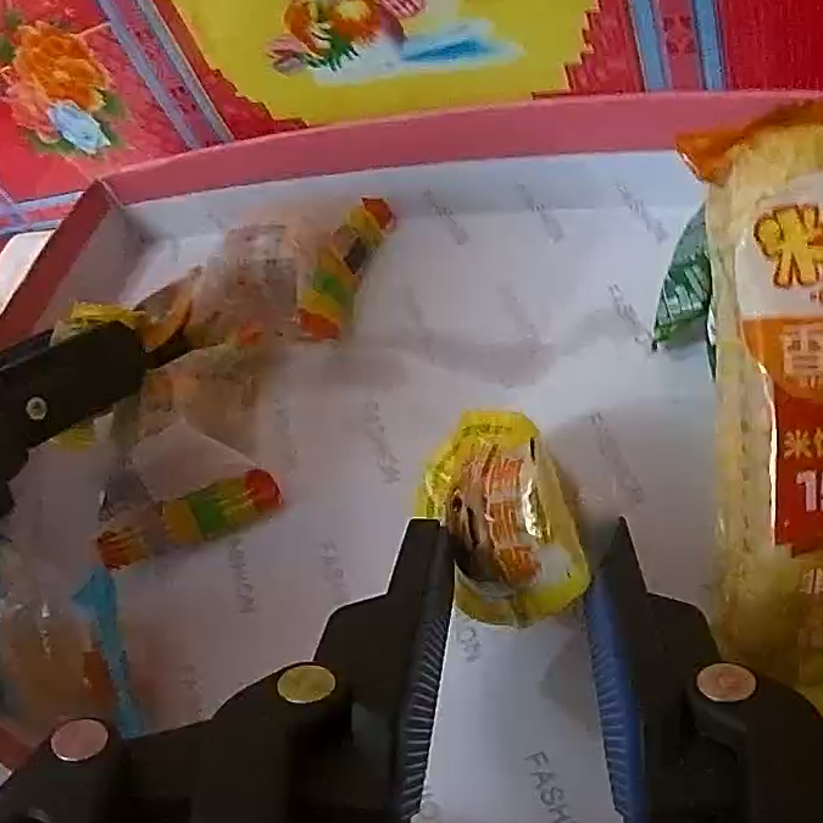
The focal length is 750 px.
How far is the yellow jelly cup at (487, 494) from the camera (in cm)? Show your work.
Physical span ≈ 3.5 cm
Endpoints: (455, 427), (546, 618)
Span in the image = √((546 - 455)² + (618 - 427)²) = 212 px
Distance from the camera = focal length · physical span / span in the image = 750 · 3.5 / 212 = 12.4 cm
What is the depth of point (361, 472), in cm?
16.2
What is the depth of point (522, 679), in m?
0.13
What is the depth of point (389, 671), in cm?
8.3
